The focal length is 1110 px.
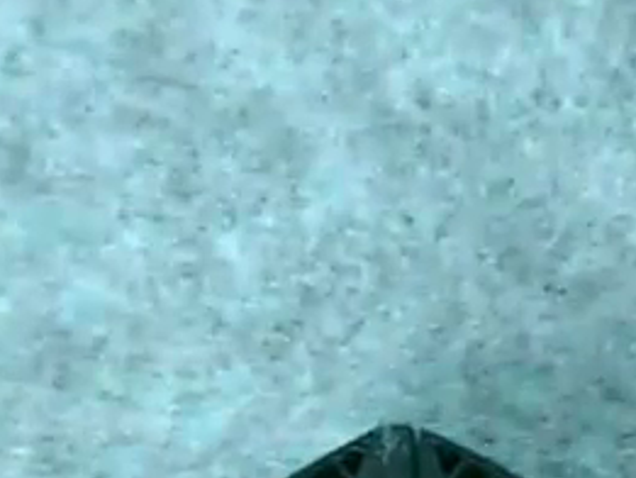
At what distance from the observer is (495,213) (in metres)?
0.12

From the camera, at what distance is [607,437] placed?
0.12 metres

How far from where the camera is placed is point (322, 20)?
11.6 cm

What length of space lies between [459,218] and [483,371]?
0.057 feet

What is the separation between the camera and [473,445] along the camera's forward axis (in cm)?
12.1

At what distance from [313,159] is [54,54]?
0.094 ft

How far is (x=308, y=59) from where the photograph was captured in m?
0.12

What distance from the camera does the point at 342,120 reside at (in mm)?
117

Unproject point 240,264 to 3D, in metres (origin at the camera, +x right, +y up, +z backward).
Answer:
(-0.008, -0.003, -0.121)

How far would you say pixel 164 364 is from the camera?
124 mm

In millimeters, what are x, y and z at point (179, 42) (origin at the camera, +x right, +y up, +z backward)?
(-14, 20, -118)

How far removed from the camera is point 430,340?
0.12 meters

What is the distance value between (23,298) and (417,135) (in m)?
0.05

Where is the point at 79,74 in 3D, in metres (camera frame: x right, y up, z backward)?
(-0.025, 0.017, -0.120)

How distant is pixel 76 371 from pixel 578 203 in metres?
0.06

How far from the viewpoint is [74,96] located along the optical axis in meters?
0.12

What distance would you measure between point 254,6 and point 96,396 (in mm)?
46
